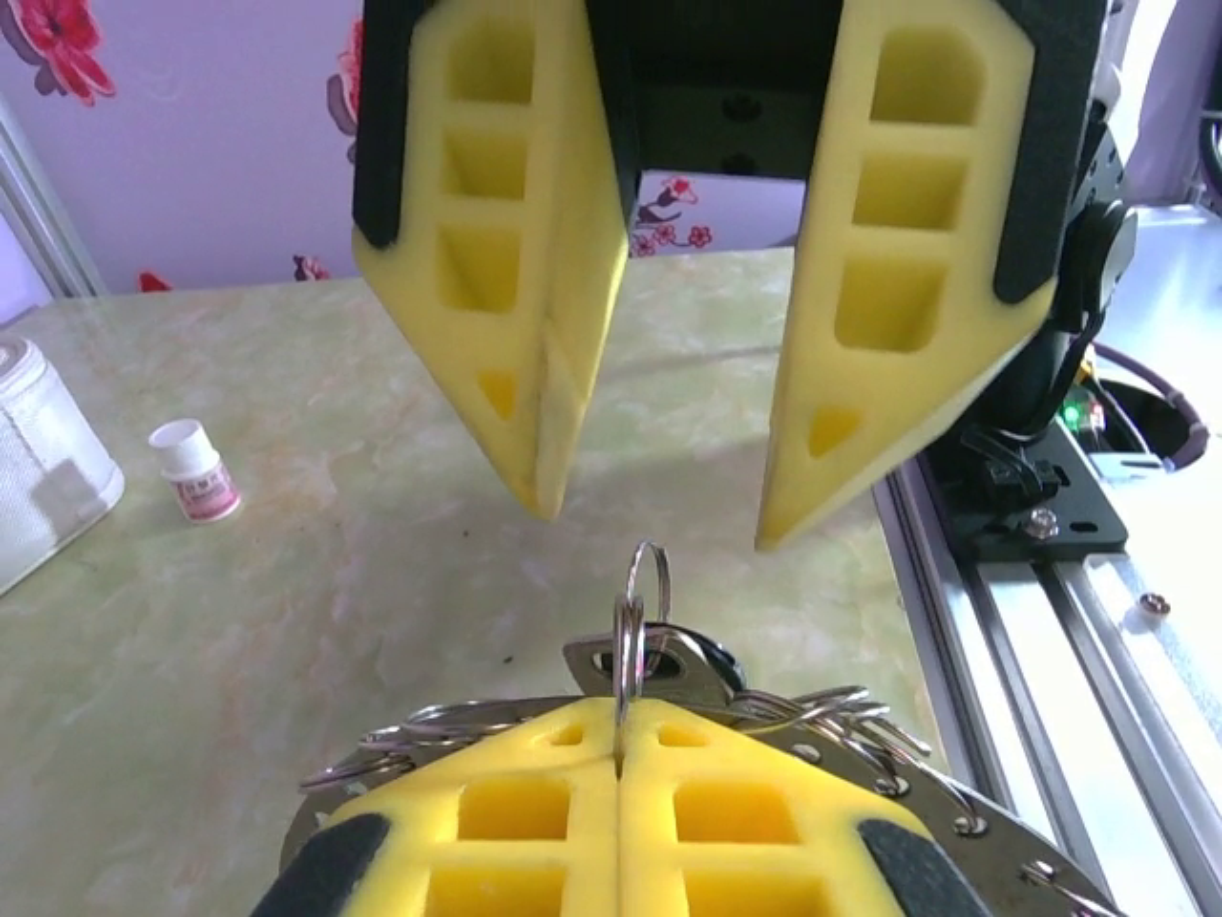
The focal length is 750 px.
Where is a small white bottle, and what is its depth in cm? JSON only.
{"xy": [193, 467], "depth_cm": 38.1}
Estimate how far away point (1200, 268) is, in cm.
50.8
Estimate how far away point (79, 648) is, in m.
0.34
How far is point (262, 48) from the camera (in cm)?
61.5
